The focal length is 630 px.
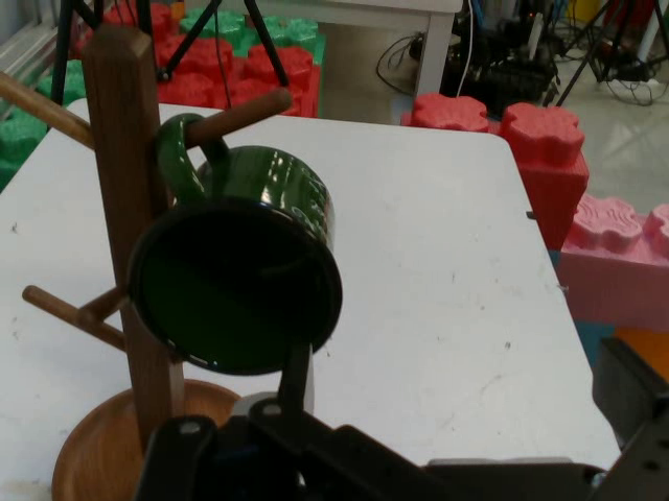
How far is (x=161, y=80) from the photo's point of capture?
1083 mm

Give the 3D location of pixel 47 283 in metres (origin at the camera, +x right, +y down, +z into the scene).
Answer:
(-0.270, 0.031, 0.600)

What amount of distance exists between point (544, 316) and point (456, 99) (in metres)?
0.573

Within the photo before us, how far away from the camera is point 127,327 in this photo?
33.4 cm

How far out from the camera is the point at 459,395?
0.528m

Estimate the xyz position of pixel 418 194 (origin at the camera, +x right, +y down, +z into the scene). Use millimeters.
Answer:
(102, -68, 767)

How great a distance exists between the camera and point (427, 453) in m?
0.482

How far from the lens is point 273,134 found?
0.861 meters

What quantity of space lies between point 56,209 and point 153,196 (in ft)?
1.553

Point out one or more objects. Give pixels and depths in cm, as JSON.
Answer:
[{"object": "green mug", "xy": [234, 281], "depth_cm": 33.1}]

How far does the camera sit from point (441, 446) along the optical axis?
0.488 meters

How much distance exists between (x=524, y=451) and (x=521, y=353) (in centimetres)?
10.4

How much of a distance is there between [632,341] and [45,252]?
1074mm

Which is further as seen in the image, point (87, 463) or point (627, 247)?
point (627, 247)

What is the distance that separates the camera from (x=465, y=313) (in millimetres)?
607

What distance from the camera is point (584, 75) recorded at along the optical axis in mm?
2653

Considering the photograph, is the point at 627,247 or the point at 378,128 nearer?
the point at 378,128

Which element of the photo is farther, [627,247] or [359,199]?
[627,247]
